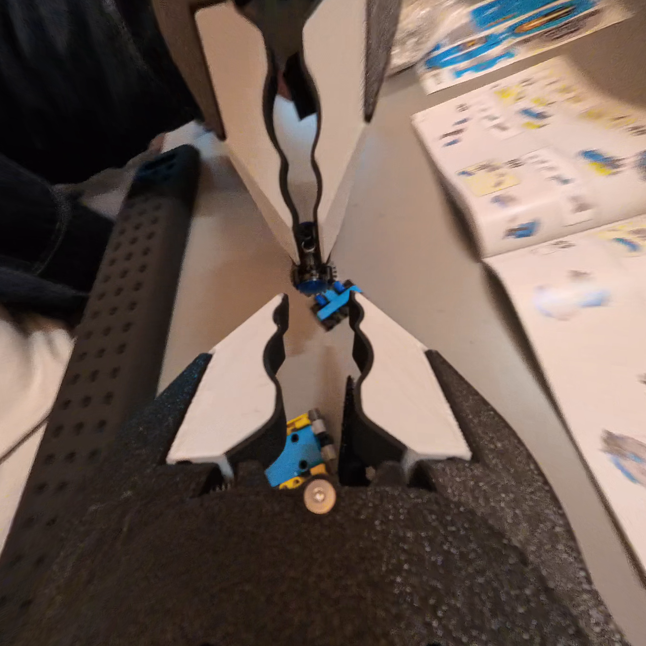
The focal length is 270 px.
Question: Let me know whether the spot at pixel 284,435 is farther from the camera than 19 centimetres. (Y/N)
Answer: N

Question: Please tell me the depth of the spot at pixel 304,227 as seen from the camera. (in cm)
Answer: In camera coordinates, the spot at pixel 304,227 has a depth of 14.0 centimetres.

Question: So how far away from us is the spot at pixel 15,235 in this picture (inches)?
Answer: The spot at pixel 15,235 has a depth from the camera of 11.4 inches.

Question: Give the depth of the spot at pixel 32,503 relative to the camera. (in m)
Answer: Looking through the camera, the spot at pixel 32,503 is about 0.202 metres away.

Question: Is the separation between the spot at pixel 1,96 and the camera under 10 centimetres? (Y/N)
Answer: N

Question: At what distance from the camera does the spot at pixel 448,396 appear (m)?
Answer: In this image, the depth of the spot at pixel 448,396 is roughly 0.076 metres.

